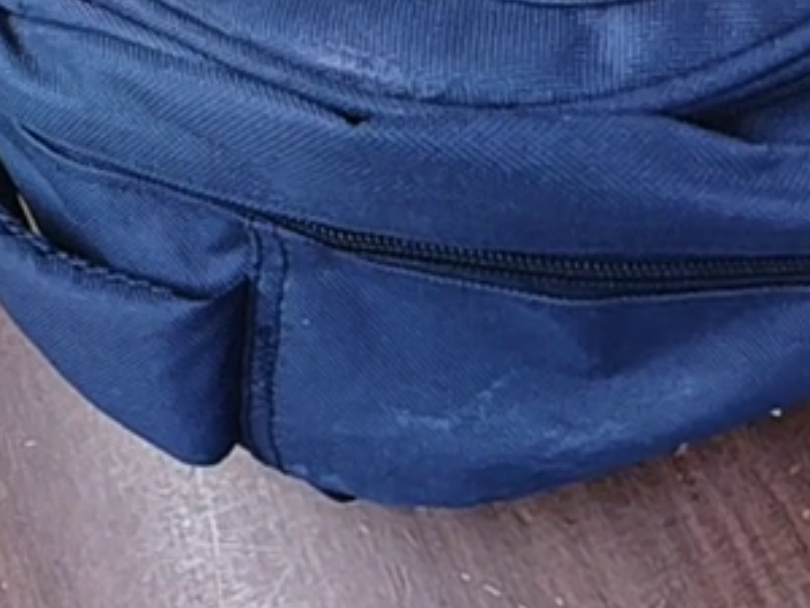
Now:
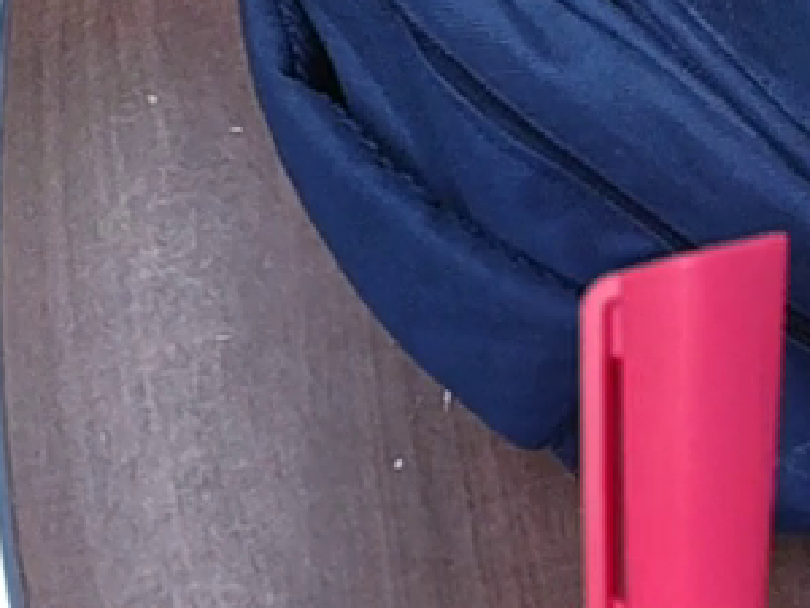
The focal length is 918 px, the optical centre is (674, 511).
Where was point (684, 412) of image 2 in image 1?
moved
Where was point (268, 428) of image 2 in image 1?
[74, 513]
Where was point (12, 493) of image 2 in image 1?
out of view
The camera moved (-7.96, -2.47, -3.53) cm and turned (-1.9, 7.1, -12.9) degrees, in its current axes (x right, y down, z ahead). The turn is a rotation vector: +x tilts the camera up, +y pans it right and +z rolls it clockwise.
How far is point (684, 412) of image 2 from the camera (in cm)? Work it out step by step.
Same point in image 1: it moved, so can't triangulate
Estimated depth ≈ 6.0 cm
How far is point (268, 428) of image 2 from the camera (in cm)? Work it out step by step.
Same point in image 1: (74, 513)
Lens distortion: too large to triangulate
Estimated depth ≈ 23.3 cm
